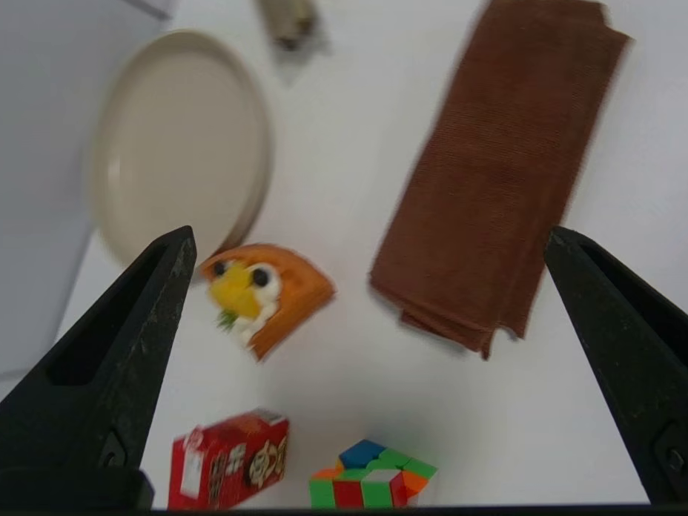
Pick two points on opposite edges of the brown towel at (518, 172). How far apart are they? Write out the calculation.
Real size ≈ 8.3 cm
Opposite edges: (428, 140), (571, 191)
Size in pixels = √((571 − 428)² + (191 − 140)²) = 152 px
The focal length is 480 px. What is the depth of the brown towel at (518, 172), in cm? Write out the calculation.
Distance = focal length × real size ÷ size in pixels = 480 × 8.3 ÷ 152 = 26.2 cm
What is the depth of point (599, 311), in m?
0.10
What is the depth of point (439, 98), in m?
0.32
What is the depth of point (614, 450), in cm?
25.5
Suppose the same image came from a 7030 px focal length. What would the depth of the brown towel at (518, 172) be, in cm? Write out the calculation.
Distance = focal length × real size ÷ size in pixels = 7030 × 8.3 ÷ 152 = 383.9 cm
